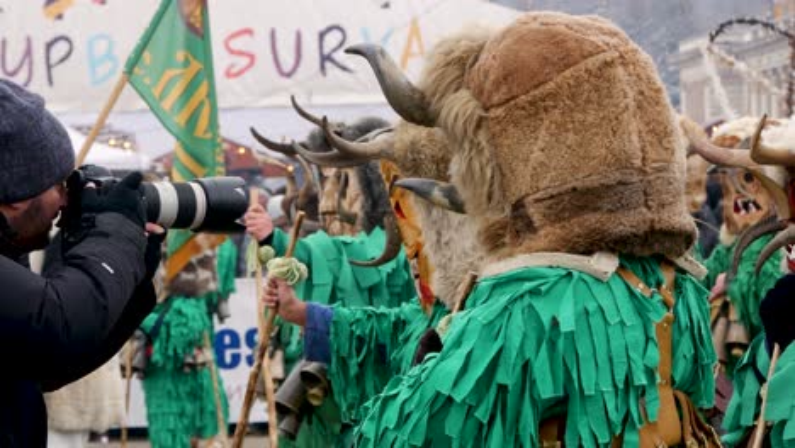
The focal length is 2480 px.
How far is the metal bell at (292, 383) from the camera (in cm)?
1044.4
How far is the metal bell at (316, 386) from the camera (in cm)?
1024.8
